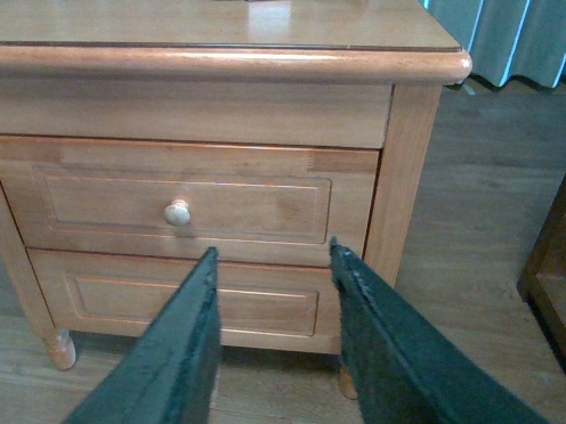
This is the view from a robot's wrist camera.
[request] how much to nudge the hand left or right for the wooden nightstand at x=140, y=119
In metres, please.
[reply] 0.090 to the left
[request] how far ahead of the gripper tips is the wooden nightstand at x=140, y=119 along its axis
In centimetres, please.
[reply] 29.4
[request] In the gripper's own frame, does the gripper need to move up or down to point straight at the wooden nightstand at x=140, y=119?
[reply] down
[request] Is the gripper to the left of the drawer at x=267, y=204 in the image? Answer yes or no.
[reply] Yes.
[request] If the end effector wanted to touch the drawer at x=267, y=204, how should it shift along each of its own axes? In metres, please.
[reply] 0.026 to the right; 0.192 down; 0.282 forward
